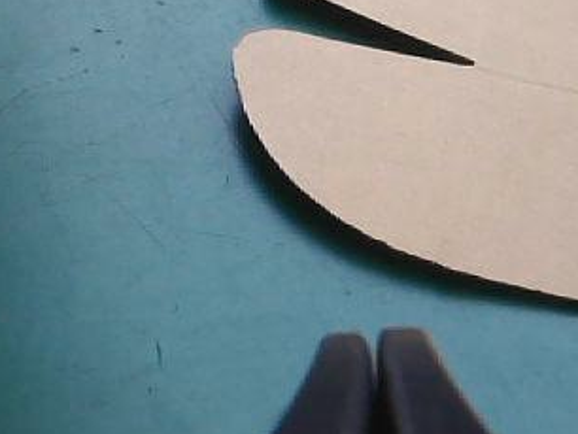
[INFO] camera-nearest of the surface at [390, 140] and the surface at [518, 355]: surface at [518, 355]
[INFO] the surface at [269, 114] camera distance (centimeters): 36.1
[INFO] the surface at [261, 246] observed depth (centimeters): 32.5
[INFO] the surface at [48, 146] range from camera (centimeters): 34.8
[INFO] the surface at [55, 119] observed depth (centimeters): 35.6
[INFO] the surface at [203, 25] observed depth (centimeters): 39.1
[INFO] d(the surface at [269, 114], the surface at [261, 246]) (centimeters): 6.2
